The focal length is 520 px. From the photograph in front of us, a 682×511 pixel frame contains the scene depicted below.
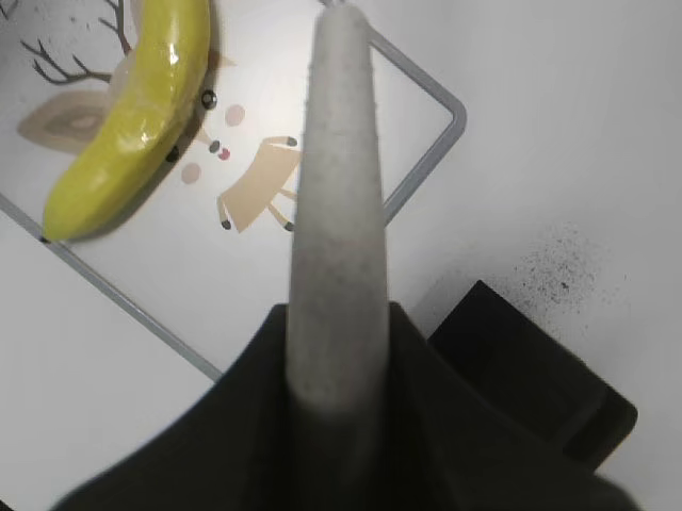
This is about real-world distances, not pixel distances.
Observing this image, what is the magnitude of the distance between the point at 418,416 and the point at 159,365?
0.975 ft

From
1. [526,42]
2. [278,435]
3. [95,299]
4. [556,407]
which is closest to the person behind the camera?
[278,435]

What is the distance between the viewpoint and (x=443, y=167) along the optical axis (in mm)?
308

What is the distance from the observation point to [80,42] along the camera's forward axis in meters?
0.312

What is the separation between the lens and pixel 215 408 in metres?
0.077

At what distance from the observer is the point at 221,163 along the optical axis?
31.3cm

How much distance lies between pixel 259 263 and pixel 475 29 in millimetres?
184

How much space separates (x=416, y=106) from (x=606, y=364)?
18.9 cm

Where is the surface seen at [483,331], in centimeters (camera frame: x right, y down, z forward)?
(7.5, 5.1, 28.0)

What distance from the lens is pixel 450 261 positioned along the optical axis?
313 millimetres

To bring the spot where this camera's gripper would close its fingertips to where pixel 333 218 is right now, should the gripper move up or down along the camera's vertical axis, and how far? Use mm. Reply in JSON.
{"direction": "up", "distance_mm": 28}

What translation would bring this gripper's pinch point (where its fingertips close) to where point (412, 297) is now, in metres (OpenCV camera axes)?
(0.044, 0.012, 0.197)

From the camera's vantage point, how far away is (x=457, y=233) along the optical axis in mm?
311

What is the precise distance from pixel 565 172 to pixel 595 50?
68 millimetres

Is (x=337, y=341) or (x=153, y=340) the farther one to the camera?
(x=153, y=340)

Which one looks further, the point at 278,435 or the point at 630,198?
the point at 630,198

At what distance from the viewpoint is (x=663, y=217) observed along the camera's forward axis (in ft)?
0.980

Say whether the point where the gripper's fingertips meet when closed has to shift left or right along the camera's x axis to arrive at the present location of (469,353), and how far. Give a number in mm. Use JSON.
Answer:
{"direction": "right", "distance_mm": 68}

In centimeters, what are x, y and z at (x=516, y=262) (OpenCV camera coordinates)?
(10.2, 1.6, 30.9)

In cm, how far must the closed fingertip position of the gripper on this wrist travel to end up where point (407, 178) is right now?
19.6

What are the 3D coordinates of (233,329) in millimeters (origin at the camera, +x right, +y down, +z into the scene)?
(-68, 58, 325)

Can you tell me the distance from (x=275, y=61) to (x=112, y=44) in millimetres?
98

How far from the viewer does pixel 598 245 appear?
0.997 feet

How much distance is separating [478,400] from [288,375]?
1.26 inches

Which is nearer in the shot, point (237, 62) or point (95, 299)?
point (237, 62)

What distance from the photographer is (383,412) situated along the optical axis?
90 millimetres

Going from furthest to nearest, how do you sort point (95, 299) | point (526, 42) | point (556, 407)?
point (95, 299)
point (526, 42)
point (556, 407)
